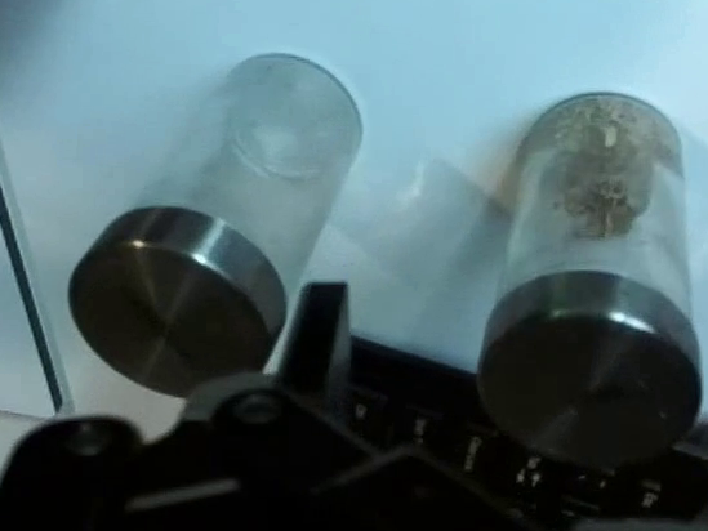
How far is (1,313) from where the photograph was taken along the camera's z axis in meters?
0.349

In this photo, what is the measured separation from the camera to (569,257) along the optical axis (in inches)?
7.55

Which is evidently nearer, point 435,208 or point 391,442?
point 435,208

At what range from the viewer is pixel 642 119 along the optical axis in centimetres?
23.4

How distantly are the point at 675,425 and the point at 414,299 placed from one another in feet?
0.416

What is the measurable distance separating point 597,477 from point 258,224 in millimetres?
157

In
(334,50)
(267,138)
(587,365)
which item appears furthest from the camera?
(334,50)

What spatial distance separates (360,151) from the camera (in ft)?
0.890

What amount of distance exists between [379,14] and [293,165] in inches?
1.95

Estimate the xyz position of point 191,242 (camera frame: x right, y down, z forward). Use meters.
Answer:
(-0.033, -0.005, 0.194)

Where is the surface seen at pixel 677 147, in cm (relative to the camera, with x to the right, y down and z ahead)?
(8.4, -3.0, 23.8)

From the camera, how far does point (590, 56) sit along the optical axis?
0.237m

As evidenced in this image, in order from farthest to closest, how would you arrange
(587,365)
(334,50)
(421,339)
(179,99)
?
(421,339)
(179,99)
(334,50)
(587,365)

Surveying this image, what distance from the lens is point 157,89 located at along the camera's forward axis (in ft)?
0.904

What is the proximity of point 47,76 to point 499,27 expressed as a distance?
134 millimetres

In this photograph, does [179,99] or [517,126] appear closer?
[517,126]

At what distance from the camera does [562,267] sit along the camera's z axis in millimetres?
189

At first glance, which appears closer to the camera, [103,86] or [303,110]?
[303,110]

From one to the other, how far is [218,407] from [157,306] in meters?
0.085

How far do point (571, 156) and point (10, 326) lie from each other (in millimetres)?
224

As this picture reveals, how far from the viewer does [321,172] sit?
0.775 feet

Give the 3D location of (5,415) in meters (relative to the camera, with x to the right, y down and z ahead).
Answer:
(-0.139, 0.060, 0.394)

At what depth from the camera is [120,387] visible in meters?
0.367
